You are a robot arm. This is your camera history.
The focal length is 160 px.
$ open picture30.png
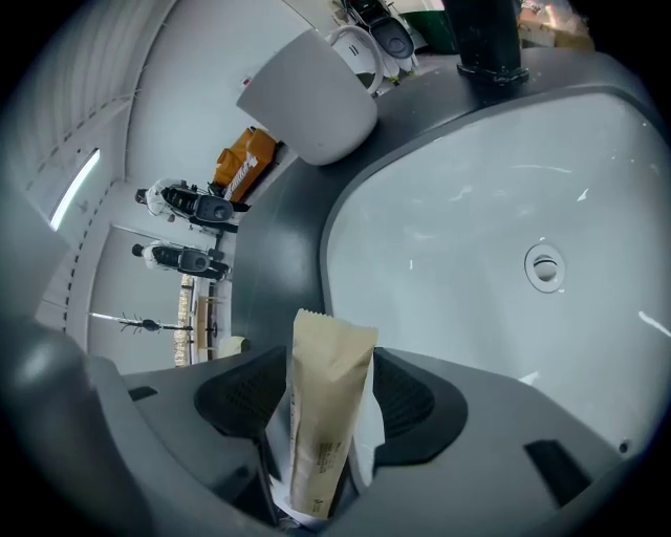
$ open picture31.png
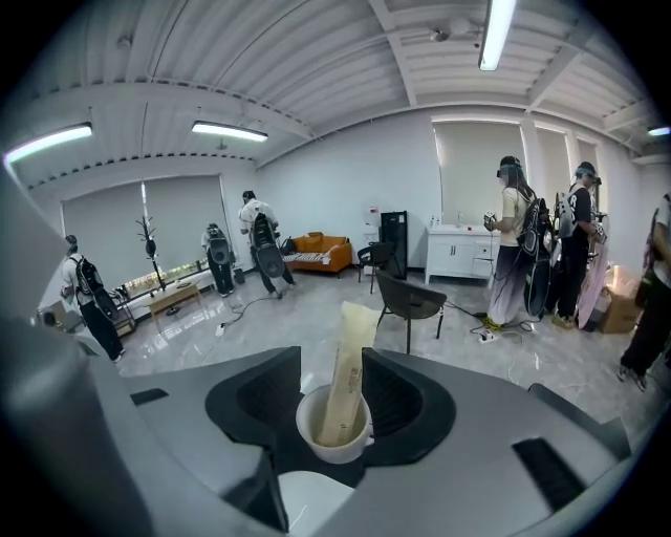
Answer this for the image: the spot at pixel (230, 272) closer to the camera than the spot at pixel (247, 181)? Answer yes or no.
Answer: yes
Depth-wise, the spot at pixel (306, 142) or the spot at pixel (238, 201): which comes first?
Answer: The nearer one is the spot at pixel (306, 142).
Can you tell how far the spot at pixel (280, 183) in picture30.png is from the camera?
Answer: Roughly 19.5 cm from the viewpoint.
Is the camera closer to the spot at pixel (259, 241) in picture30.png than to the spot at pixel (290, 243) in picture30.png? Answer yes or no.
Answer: no
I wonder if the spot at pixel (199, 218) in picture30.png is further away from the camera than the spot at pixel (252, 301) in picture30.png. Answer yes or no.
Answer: yes
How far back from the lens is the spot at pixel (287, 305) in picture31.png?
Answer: Looks like 205.9 cm.
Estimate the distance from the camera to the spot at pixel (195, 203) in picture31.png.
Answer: Roughly 260.7 cm from the viewpoint.
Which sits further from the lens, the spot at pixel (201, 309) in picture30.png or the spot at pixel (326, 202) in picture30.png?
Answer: The spot at pixel (201, 309) in picture30.png is further.
